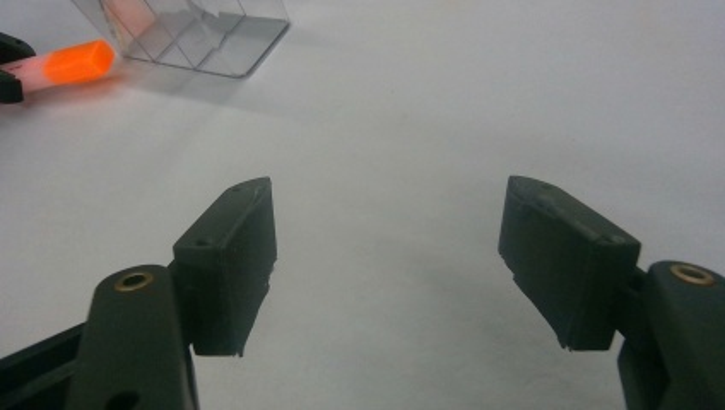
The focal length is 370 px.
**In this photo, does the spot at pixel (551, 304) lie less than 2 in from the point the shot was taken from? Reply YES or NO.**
NO.

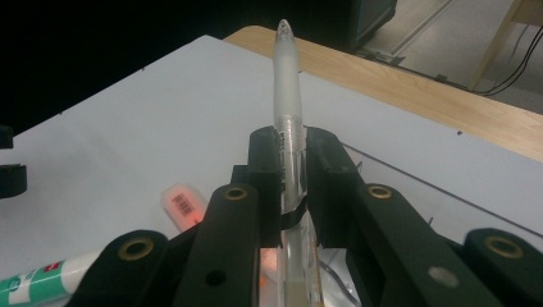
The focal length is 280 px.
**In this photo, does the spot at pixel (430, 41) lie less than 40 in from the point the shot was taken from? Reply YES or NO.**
NO.

